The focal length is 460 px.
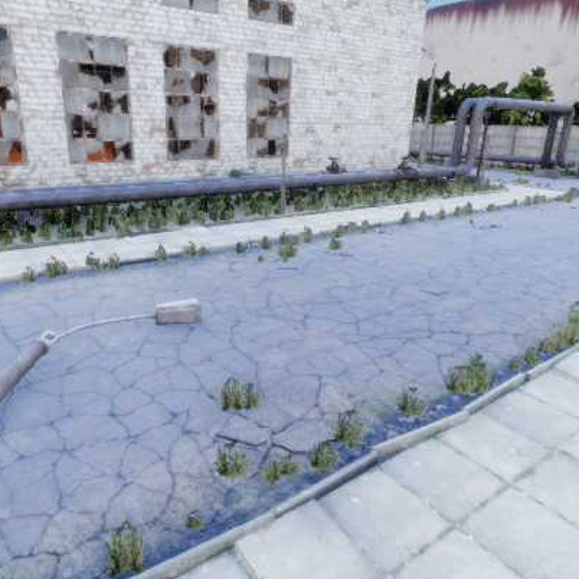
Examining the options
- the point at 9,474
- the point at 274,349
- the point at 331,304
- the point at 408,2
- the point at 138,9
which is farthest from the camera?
the point at 408,2

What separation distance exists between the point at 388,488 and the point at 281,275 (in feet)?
23.7

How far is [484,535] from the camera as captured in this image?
466 cm

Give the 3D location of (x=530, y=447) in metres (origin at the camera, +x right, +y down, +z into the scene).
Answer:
(2.95, 1.93, 5.96)

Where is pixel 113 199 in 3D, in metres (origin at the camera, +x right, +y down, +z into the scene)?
(-6.50, -3.31, 16.37)

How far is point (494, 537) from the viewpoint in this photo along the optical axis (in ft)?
15.2

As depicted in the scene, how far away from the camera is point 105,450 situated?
5.38 meters

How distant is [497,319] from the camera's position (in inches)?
385

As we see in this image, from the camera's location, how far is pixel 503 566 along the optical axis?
4352 millimetres

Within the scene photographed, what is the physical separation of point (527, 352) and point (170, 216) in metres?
13.1

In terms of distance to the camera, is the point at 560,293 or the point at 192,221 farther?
the point at 192,221

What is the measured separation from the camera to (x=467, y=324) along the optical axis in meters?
9.42

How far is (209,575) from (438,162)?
4602 centimetres

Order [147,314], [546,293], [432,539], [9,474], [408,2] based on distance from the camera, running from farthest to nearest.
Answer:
[408,2] > [546,293] > [147,314] > [9,474] > [432,539]

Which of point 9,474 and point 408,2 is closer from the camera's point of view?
point 9,474

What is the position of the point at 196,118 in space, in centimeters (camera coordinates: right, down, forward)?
(-728, -1326, 3492)

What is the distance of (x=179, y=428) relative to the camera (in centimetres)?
585

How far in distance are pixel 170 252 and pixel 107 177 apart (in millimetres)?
9760

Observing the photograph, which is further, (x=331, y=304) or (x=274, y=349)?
(x=331, y=304)

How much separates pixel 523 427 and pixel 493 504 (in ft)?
5.51

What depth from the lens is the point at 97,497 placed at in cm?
472

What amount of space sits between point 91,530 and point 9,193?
13.6 m

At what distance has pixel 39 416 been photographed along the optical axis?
5.88 metres
